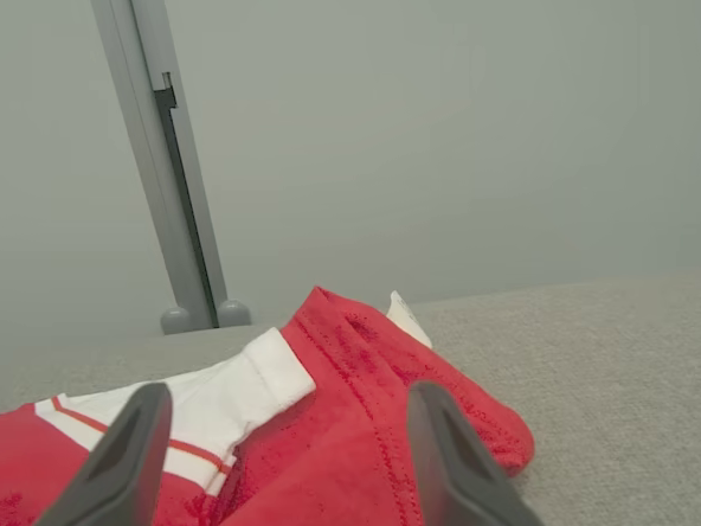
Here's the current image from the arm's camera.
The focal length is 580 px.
Input: For this photo, is the surface at (193, 472) or the surface at (488, 344) closer to the camera?
Output: the surface at (193, 472)
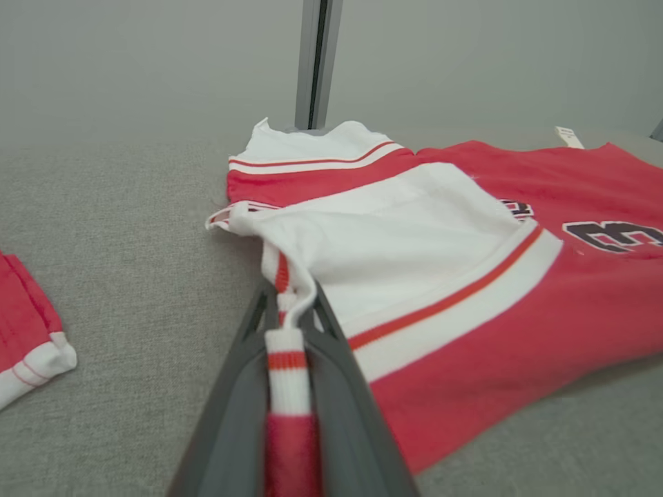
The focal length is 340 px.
Input: For this photo, is the surface at (68, 382) or the surface at (629, 438) closer to the camera?
Output: the surface at (68, 382)
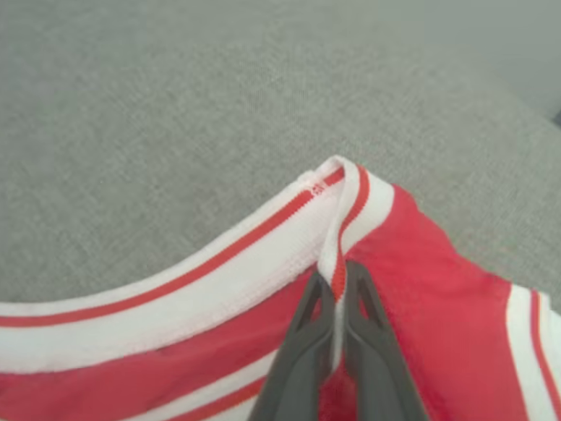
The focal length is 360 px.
Input: For this photo, is the surface at (176, 108) or the surface at (179, 252) closer to the camera?
Output: the surface at (179, 252)
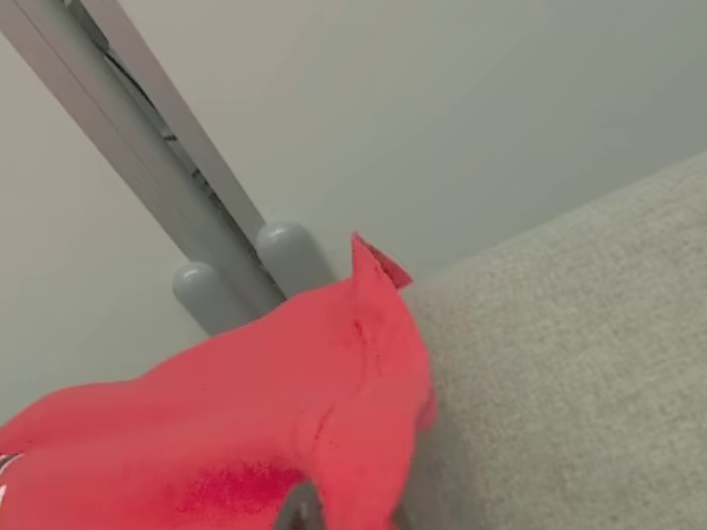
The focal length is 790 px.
Input: For this photo, is the surface at (86, 97) or the surface at (144, 311) closer to the camera?
Output: the surface at (86, 97)
